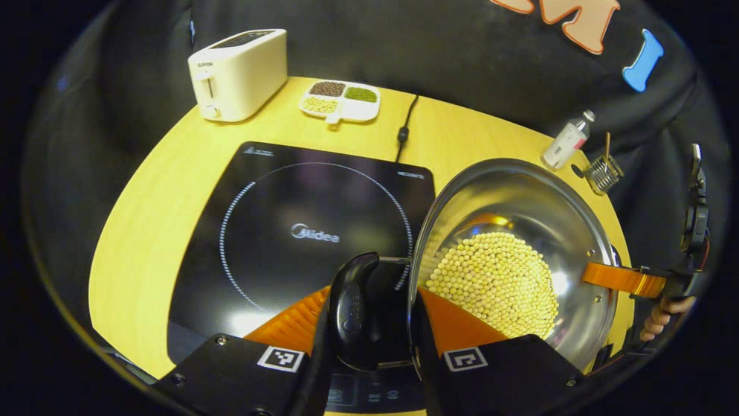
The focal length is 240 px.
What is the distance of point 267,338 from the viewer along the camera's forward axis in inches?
3.21

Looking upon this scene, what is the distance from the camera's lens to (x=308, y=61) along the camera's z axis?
1.482ft

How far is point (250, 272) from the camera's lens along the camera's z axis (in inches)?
7.67

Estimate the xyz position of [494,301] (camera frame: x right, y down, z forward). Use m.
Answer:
(0.112, 0.099, 0.179)

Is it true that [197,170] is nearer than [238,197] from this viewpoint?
No

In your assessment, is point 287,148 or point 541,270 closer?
point 541,270

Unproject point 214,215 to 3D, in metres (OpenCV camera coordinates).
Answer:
(-0.169, 0.013, 0.220)

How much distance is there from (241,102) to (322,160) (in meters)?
0.210

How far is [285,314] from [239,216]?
15.9 centimetres

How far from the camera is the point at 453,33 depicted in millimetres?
339

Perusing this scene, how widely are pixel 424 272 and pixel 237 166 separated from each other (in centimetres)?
25.0

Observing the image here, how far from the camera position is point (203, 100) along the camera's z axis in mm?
298

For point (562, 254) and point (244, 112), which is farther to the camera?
point (244, 112)

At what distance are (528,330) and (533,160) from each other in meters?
0.439

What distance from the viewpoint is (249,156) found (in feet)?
0.880

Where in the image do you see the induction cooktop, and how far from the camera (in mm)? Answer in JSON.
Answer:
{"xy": [301, 231], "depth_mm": 227}

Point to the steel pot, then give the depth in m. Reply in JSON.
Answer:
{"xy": [517, 245], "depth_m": 0.215}

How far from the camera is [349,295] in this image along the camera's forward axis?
0.115m

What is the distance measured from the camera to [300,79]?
0.477 meters
